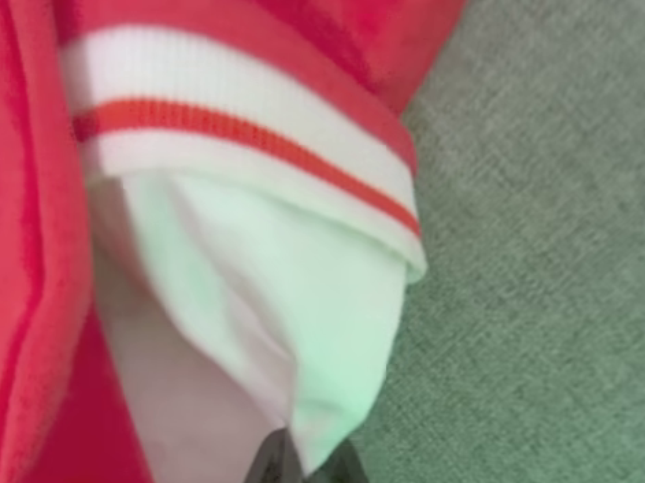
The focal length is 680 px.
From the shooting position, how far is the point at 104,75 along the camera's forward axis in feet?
0.243

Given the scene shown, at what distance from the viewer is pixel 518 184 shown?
0.338 feet

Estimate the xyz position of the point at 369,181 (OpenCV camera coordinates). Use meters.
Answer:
(0.006, -0.007, 0.084)

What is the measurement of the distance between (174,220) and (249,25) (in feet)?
0.079

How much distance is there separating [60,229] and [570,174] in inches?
2.78

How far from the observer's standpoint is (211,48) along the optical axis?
77mm

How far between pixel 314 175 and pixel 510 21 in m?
0.044

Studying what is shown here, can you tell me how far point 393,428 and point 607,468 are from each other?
33 mm

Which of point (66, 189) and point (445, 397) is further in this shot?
point (445, 397)

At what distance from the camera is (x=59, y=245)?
0.227ft

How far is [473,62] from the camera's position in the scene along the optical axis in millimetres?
104

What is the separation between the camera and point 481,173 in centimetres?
10.4

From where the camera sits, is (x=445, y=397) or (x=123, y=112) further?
(x=445, y=397)

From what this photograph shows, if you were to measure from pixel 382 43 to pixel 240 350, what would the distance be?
0.044 metres

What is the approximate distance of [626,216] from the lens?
99 millimetres

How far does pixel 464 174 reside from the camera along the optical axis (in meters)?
0.105

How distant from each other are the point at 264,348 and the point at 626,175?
2.26 inches

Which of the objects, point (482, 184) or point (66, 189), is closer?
point (66, 189)

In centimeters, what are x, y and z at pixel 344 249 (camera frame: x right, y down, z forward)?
(0.3, 0.1, 8.1)

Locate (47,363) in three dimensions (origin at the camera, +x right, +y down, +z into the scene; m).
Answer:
(-0.029, 0.013, 0.069)

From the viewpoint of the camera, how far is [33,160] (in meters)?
0.070
